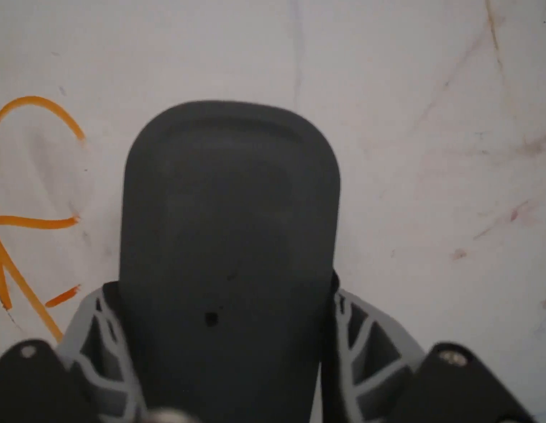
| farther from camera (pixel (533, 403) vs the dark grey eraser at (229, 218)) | pixel (533, 403) |
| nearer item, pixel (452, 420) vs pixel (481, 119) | pixel (452, 420) |
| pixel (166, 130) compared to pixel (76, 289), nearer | pixel (166, 130) |
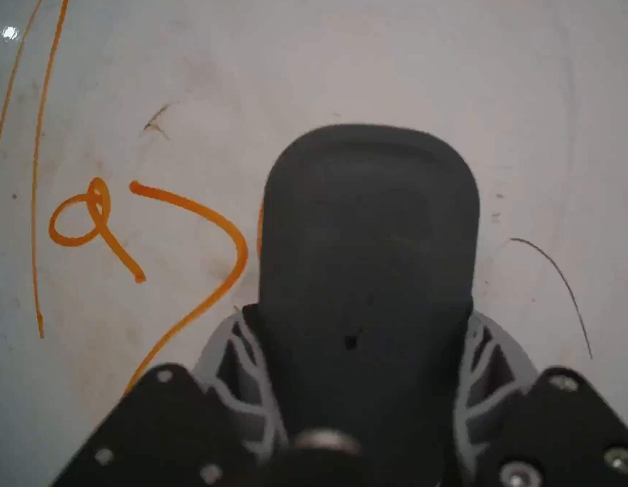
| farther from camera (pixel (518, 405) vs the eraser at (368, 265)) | eraser at (368, 265) |
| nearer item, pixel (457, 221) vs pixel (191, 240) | pixel (457, 221) |
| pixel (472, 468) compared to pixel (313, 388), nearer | pixel (472, 468) |
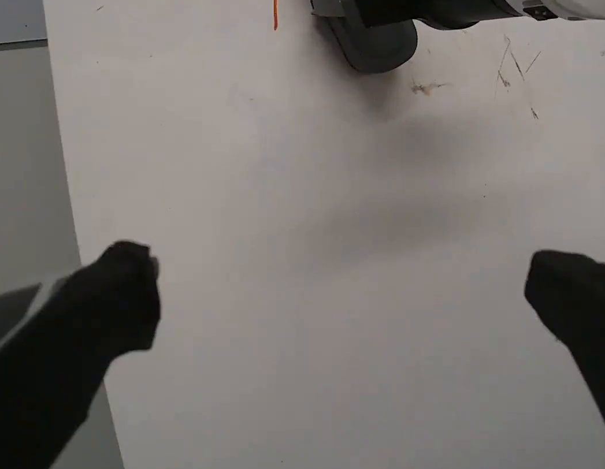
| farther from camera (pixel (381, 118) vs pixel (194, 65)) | pixel (381, 118) |
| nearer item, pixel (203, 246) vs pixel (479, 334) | pixel (203, 246) |
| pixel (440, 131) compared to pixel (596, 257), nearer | pixel (440, 131) |
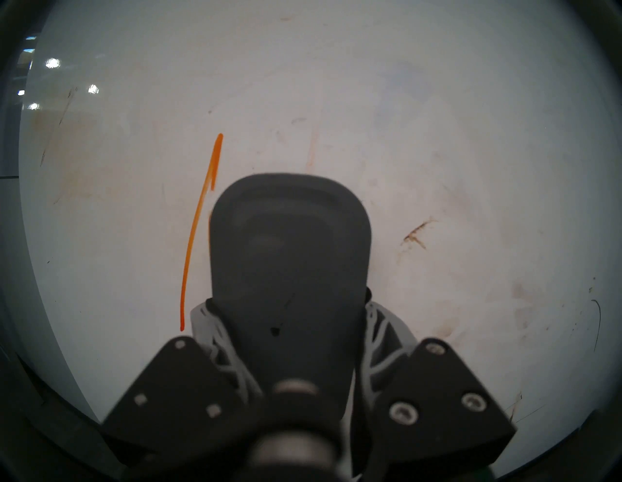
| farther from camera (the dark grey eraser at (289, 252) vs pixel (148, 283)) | pixel (148, 283) |
